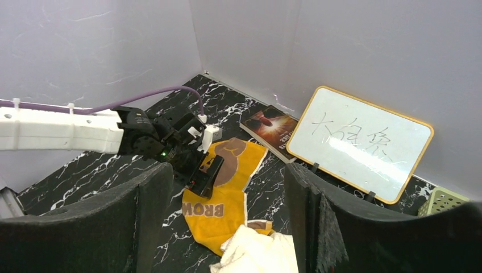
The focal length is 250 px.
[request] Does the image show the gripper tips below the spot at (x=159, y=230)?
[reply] No.
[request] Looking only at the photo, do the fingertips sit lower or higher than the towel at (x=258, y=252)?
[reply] In the photo, the fingertips appear higher than the towel at (x=258, y=252).
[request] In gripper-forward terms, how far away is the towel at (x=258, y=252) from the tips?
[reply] Roughly 2.2 inches.
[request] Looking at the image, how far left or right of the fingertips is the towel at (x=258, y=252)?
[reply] Best guess: 1.7 inches right.
